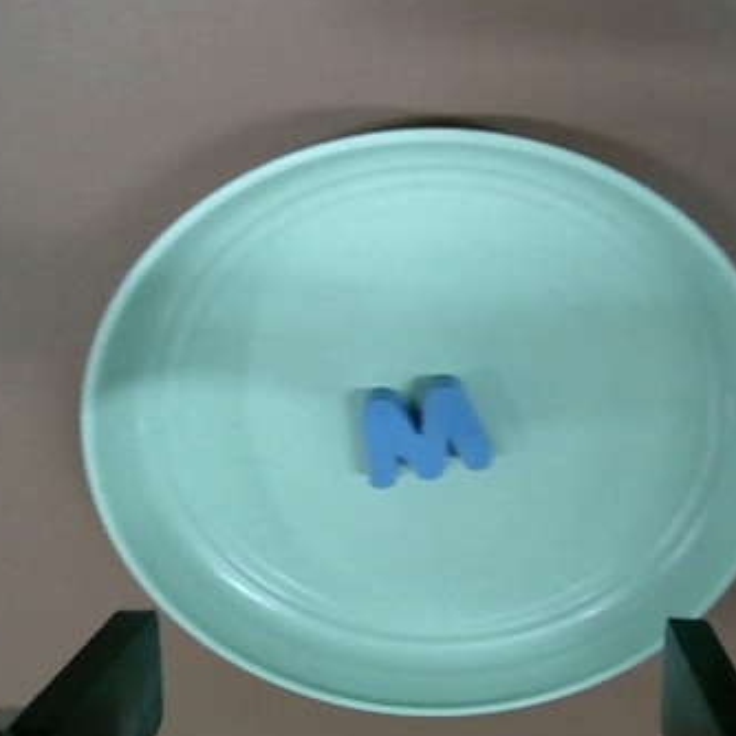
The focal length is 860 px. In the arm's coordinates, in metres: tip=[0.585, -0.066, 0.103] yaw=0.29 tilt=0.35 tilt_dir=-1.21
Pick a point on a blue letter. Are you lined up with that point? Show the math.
Blue letter: at (448, 428)
Going straight down, the gripper lands at: (422, 406)
Gap right in the picture ~ 0.007 m
Gap up in the picture ~ -0.006 m
Picture right, in the arm's axes = (cos(yaw), sin(yaw)) = (cos(0.29), sin(0.29)) = (0.958, 0.286)
Picture up, in the arm's axes = (-sin(yaw), cos(yaw)) = (-0.286, 0.958)
Move = gap right * picture right + gap up * picture up = 0.007 * (0.958, 0.286) + (-0.006) * (-0.286, 0.958) = (0.008, -0.004) m
New position = tip + move = (0.585, -0.066) + (0.008, -0.004) = (0.593, -0.070) m
Length of the move = sqrt(0.008**2 + (-0.004)**2) = 0.009 m
Lined up (within 0.02 m)? 0.009 < 0.02, so yes
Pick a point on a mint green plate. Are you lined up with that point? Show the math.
Mint green plate: at (395, 256)
Going straight down, the gripper lands at: (422, 406)
Gap right in the picture ~ -0.005 m
Gap up in the picture ~ 0.045 m
Picture right, in the arm's axes = (cos(yaw), sin(yaw)) = (cos(0.29), sin(0.29)) = (0.958, 0.286)
Picture up, in the arm's axes = (-sin(yaw), cos(yaw)) = (-0.286, 0.958)
Move = gap right * picture right + gap up * picture up = -0.005 * (0.958, 0.286) + 0.045 * (-0.286, 0.958) = (-0.018, 0.042) m
New position = tip + move = (0.585, -0.066) + (-0.018, 0.042) = (0.567, -0.024) m
Length of the move = sqrt((-0.018)**2 + 0.042**2) = 0.046 m
Lined up (within 0.02 m)? 0.046 >= 0.02, so no
